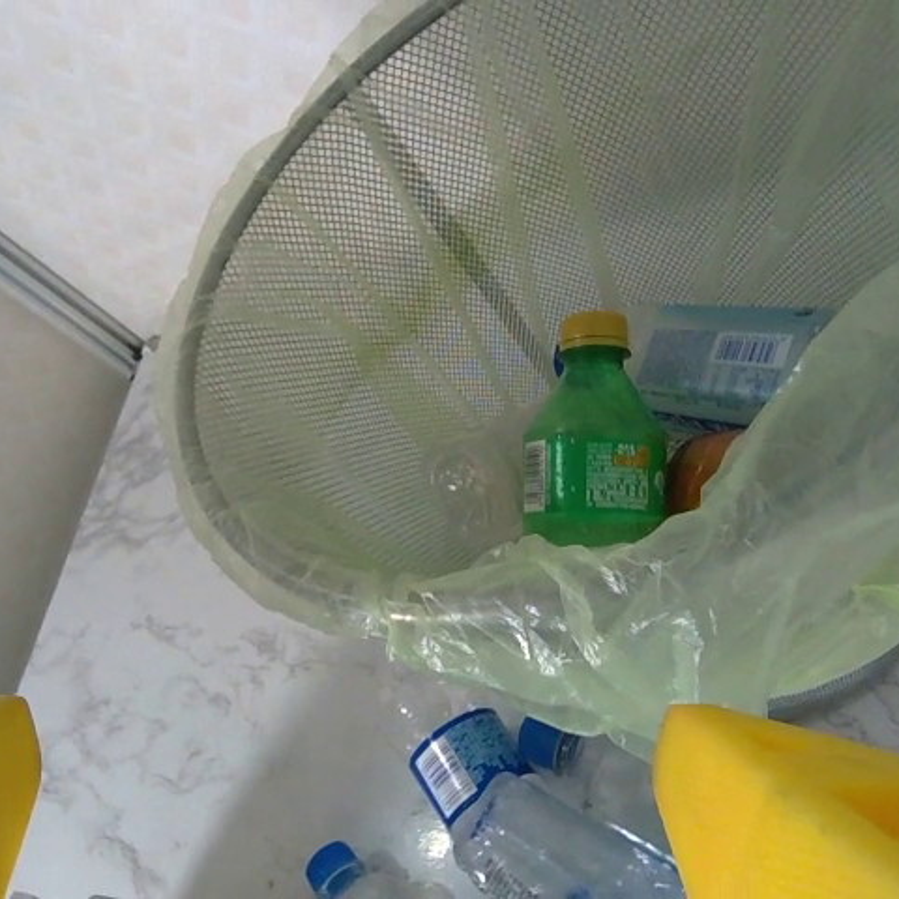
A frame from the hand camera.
(1) If the gripper's shell got scuffed by the blue cap at [549, 748], which side, right or left in the camera's view, would the scuff most likely be on?
[A] left
[B] right
Solution: B
(2) Suppose the green bottle at [594, 454] and a cup placed at the exact middle of the image trade positions. Which way does the cup travel, right or left?
[A] right
[B] left
Solution: A
